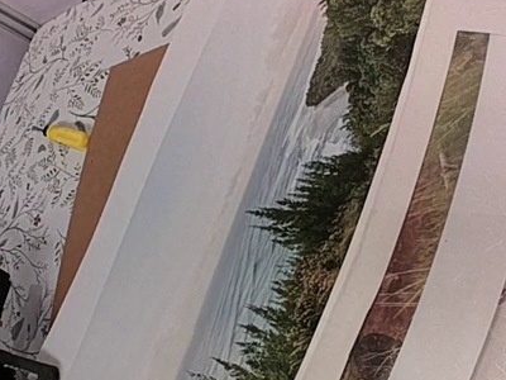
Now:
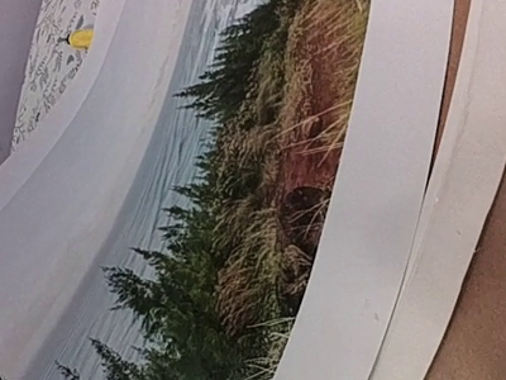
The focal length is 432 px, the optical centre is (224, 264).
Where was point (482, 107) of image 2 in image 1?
[377, 253]
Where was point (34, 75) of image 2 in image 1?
out of view
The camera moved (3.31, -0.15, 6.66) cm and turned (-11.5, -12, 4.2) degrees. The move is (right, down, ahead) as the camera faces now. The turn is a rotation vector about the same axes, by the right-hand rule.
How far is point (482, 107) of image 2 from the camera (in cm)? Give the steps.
Match in image 1: (377, 253)
Lens distortion: too large to triangulate
Estimated depth ≈ 11.5 cm
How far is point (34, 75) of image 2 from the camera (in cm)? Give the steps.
Match in image 1: out of view, so can't triangulate
Estimated depth ≈ 51.4 cm
